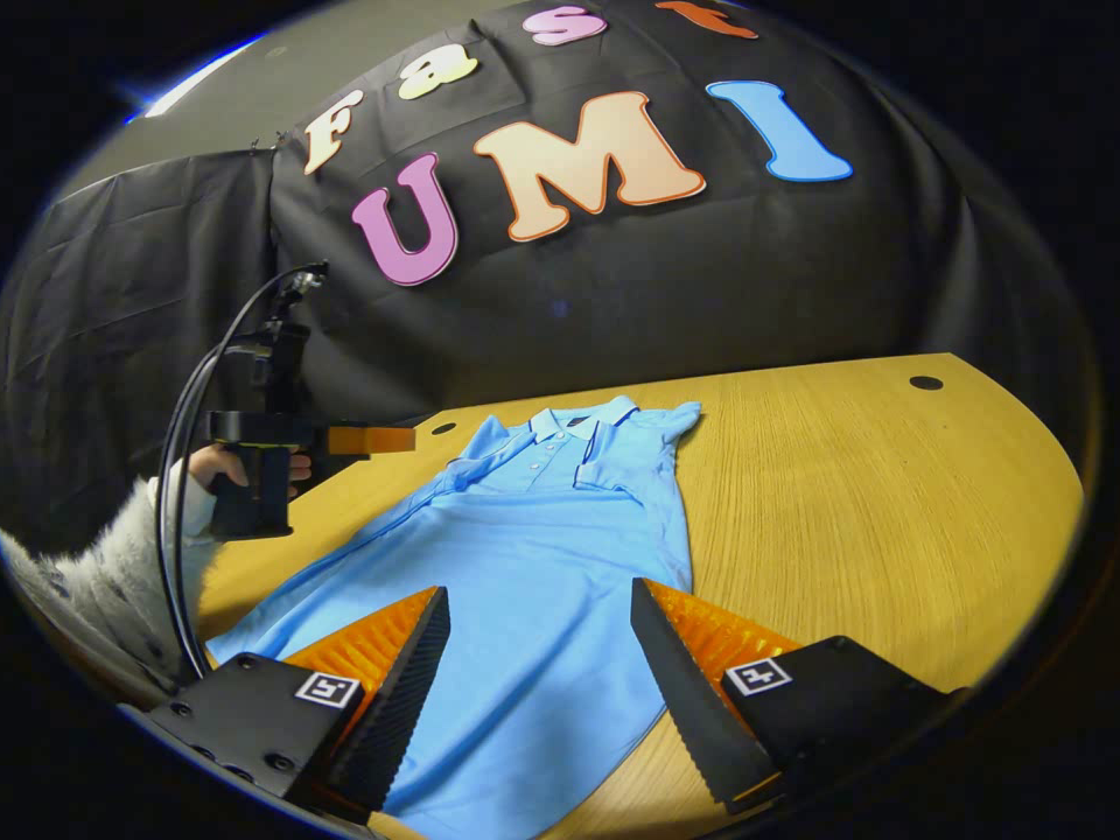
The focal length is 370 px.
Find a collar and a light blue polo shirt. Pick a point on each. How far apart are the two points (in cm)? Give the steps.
Collar: at (610, 412), depth ≈ 52.1 cm
Light blue polo shirt: at (543, 520), depth ≈ 33.6 cm
Offset across the image ≈ 16.0 cm
Depth offset = 52.1 - 33.6 = 18.5 cm
Total distance = √(offset across the image² + depth offset²) = √(16.0² + 18.5²) = 24.5 cm
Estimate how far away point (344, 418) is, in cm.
92.7
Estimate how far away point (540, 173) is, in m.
0.511
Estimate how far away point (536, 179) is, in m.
0.520
